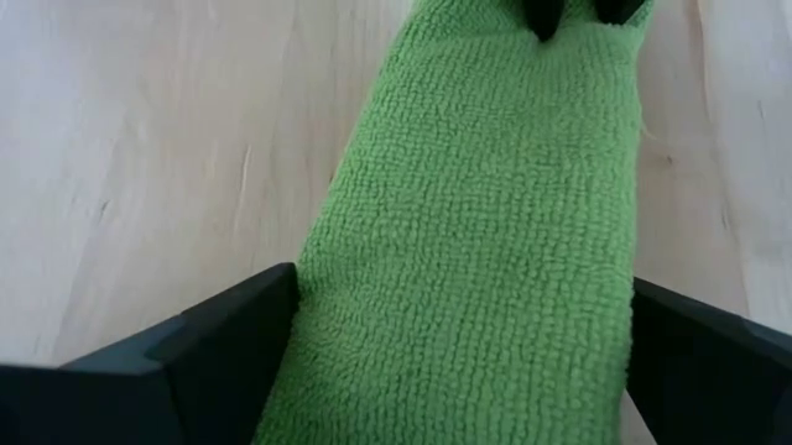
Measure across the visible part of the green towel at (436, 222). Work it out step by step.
True size ≈ 7.5 cm
Edge pixels: (320, 215), (634, 234)
Apparent size = √((634 − 320)² + (234 − 215)²) = 315 px
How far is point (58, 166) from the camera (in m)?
0.108
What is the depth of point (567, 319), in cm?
8.3
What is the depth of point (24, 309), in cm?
9.7
